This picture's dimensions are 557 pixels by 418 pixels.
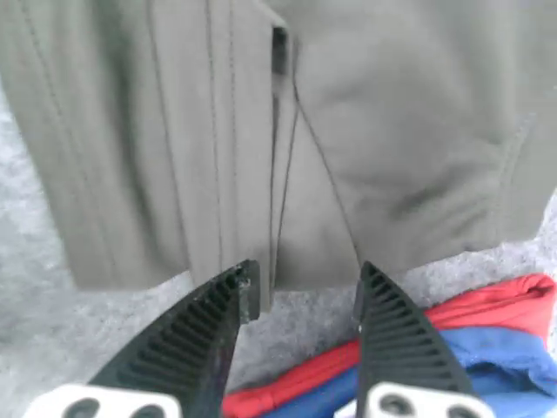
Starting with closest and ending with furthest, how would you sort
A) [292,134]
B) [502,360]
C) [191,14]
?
[191,14] < [292,134] < [502,360]

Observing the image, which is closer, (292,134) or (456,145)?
(292,134)

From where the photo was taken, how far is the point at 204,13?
118 millimetres

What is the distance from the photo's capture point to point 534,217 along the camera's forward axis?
0.166 meters

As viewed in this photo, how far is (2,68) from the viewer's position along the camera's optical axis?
0.391 ft

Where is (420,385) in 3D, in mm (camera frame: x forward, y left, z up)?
(81, -27, -36)

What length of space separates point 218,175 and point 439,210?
0.094 metres

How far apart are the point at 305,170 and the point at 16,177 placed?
0.099 meters

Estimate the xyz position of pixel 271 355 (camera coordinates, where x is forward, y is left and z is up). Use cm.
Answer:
(18.9, 0.8, -7.1)

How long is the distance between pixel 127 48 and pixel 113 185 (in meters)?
0.047

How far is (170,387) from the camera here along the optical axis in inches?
3.12

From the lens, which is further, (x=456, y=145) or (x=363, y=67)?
(x=456, y=145)

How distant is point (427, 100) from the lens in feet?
0.501

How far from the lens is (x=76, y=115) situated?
129 mm

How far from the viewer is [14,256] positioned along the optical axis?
14.2 cm

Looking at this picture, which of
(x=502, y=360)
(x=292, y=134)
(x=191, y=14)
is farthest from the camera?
(x=502, y=360)

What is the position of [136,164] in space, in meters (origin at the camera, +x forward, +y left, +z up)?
(0.140, 0.054, 0.016)

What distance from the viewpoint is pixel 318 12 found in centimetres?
13.3

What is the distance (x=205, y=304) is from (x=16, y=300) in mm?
91

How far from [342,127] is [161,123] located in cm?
6.6

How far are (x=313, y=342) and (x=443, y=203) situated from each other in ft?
0.295

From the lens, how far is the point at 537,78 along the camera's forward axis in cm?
15.7

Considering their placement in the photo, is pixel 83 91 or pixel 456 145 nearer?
pixel 83 91
